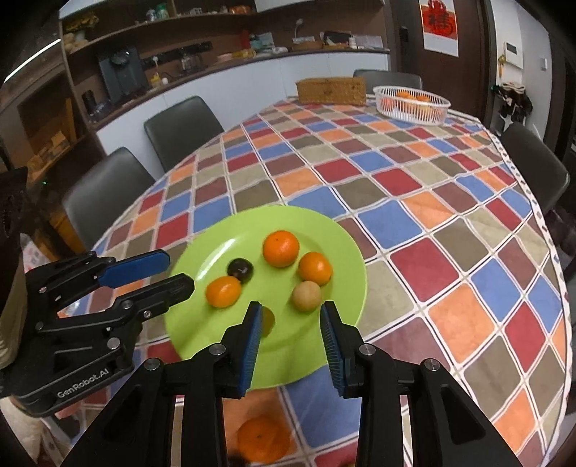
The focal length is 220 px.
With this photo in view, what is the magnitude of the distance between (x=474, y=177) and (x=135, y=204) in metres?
0.752

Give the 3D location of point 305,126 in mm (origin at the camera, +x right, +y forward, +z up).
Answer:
(47, 563, 296)

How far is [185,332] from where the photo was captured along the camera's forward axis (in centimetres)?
19.2

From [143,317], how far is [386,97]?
737 mm

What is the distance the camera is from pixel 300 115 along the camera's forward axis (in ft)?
2.148

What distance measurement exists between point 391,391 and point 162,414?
0.073 meters

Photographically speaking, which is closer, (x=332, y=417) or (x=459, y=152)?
(x=332, y=417)

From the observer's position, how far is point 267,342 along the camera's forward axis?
7.32 inches

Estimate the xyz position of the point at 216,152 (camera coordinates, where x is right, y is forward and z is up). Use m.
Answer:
(-0.192, 0.549, 0.219)

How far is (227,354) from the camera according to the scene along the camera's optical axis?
0.073 m

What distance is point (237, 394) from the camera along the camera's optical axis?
0.060 m

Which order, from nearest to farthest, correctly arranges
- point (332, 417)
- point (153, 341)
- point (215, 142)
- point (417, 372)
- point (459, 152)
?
point (417, 372), point (332, 417), point (153, 341), point (459, 152), point (215, 142)

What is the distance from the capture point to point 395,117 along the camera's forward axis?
1.825 feet

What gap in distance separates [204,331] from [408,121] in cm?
70.0

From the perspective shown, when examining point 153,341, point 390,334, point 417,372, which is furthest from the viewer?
point 153,341

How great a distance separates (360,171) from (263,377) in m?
0.342

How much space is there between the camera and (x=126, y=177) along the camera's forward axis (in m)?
0.681

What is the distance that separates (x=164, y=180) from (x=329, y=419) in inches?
23.22

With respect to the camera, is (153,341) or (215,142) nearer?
(153,341)

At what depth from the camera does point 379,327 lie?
181mm

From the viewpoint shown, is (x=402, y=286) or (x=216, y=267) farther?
(x=216, y=267)

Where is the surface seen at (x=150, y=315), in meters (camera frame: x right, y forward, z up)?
(-0.077, 0.100, -0.044)

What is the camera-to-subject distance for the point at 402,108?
531mm
